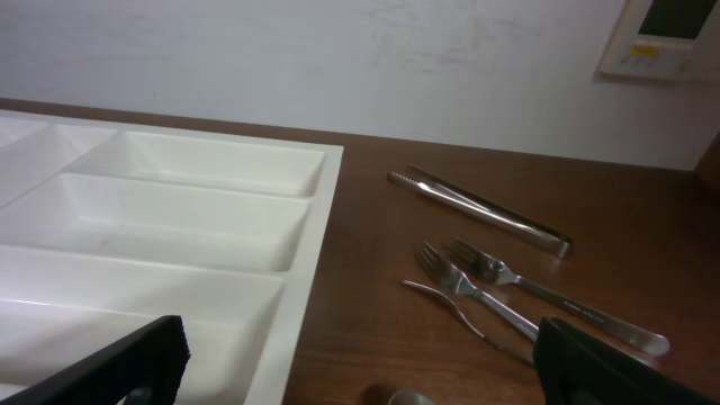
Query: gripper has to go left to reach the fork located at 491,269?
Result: No
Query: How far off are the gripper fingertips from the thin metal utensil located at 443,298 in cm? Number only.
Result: 24.0
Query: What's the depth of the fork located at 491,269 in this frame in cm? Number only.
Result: 34.1
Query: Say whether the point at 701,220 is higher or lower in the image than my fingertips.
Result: Higher
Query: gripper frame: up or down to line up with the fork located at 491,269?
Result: down
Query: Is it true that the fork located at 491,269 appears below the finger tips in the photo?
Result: No
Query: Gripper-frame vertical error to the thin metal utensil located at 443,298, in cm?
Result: down 13.7
